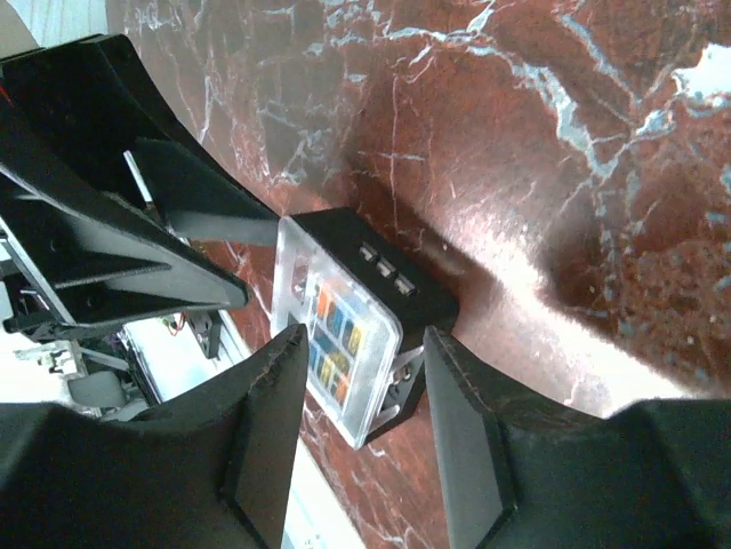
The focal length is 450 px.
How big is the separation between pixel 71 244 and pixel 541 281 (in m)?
0.184

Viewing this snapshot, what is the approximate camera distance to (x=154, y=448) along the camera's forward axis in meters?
0.047

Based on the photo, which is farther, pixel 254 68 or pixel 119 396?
pixel 119 396

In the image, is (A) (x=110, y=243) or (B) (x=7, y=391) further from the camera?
(B) (x=7, y=391)

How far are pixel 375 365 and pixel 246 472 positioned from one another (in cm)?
10.7

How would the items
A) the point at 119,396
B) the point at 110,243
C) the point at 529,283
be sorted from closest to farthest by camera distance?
1. the point at 529,283
2. the point at 110,243
3. the point at 119,396

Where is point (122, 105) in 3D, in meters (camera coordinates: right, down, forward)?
(-0.112, -0.078, 0.202)

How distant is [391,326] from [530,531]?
12.9 centimetres

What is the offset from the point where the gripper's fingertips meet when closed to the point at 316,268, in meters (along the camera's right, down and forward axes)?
(-0.017, -0.022, 0.048)

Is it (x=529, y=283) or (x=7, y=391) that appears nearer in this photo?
(x=529, y=283)

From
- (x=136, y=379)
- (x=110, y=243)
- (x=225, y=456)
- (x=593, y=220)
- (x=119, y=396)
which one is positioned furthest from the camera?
(x=119, y=396)

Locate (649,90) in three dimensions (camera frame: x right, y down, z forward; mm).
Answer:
(73, -48, 115)

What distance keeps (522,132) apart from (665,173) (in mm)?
45

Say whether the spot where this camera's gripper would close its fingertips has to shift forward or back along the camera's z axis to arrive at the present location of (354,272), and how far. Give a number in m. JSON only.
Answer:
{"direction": "forward", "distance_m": 0.034}

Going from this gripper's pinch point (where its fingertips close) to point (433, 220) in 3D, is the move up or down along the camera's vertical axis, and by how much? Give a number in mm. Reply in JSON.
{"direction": "up", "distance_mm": 42}

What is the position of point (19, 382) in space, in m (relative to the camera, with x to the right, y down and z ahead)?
(-2.542, 0.760, 3.232)

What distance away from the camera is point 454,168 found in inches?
6.71

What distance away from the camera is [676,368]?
125 millimetres

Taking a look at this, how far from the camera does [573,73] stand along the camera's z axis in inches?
5.06

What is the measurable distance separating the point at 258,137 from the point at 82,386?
2.863 metres

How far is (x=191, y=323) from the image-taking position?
48.0cm

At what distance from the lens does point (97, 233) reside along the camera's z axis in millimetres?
176

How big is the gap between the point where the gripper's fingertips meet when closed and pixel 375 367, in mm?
39

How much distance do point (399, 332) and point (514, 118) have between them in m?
0.084

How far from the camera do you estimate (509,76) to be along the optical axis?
0.144 meters

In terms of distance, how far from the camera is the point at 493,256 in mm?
166

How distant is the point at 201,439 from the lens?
2.32 inches
